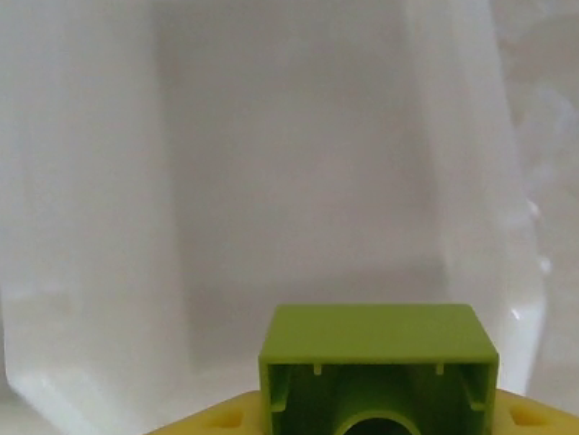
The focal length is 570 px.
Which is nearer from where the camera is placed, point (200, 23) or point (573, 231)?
point (573, 231)

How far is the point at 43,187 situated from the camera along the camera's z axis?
0.15 meters

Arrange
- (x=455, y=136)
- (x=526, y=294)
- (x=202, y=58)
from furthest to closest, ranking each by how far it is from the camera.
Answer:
(x=202, y=58) → (x=455, y=136) → (x=526, y=294)

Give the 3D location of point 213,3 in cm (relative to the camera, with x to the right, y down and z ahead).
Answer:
(-3.0, -8.5, 22.8)

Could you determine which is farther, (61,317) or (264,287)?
(264,287)

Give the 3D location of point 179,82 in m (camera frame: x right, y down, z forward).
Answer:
(-0.043, -0.053, 0.229)

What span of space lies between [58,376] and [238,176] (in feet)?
0.33

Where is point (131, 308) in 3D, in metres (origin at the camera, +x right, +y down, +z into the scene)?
(-0.044, 0.026, 0.168)

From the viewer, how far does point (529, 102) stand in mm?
209

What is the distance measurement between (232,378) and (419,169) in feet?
0.35

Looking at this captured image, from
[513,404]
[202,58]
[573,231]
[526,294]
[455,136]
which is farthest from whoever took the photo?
[202,58]

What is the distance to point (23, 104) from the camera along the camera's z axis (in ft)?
0.49

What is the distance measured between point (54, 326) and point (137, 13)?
0.411 ft

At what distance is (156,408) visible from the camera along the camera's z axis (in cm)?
17.5

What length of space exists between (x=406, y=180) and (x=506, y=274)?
0.09 m

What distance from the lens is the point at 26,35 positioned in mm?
151

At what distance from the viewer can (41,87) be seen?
0.15 metres

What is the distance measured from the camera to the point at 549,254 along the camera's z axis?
0.20 meters

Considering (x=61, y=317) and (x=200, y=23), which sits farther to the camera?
(x=200, y=23)

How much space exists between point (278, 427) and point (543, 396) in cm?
15.6

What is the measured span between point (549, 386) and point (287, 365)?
158 millimetres

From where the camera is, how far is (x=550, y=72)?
20.8 cm

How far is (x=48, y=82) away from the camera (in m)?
0.15
